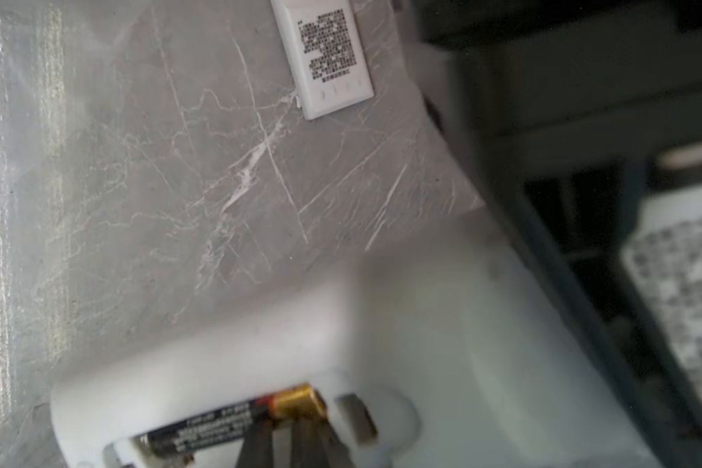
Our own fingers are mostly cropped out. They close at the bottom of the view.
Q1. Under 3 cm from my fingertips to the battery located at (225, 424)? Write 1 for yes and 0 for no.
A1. 1

